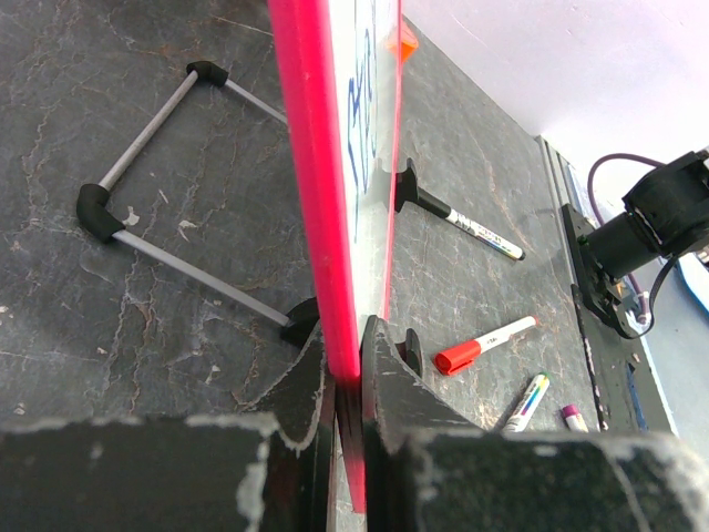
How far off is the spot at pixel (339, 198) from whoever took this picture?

The depth of the spot at pixel (339, 198) is 0.070 meters.

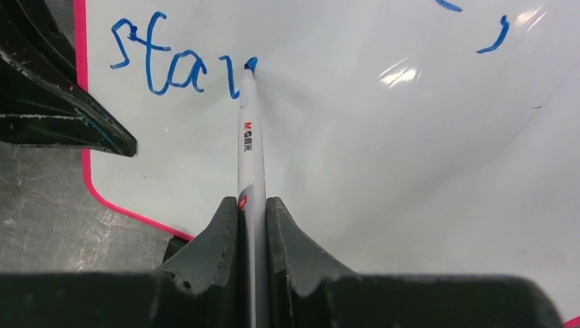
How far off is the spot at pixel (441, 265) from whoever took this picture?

The depth of the spot at pixel (441, 265) is 0.249 meters.

